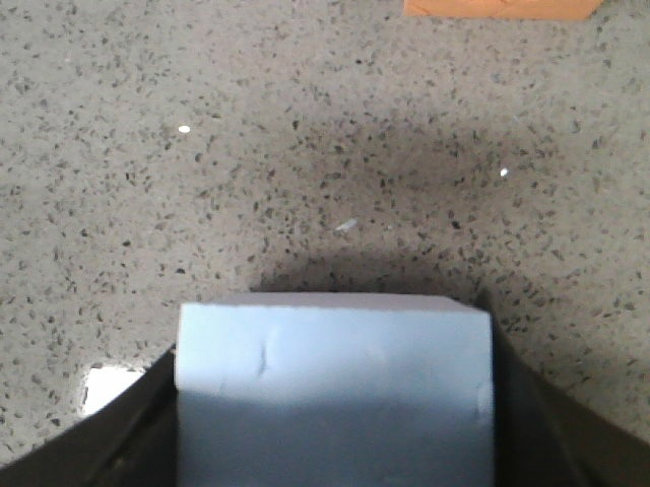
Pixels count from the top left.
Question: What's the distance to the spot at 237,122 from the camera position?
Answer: about 16.3 cm

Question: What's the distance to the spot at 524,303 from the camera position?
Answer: about 15.6 cm

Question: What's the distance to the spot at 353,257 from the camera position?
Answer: about 15.8 cm

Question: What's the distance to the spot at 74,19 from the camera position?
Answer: about 16.8 cm

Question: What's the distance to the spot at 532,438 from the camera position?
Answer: about 7.6 cm

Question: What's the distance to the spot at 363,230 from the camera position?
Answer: about 15.9 cm

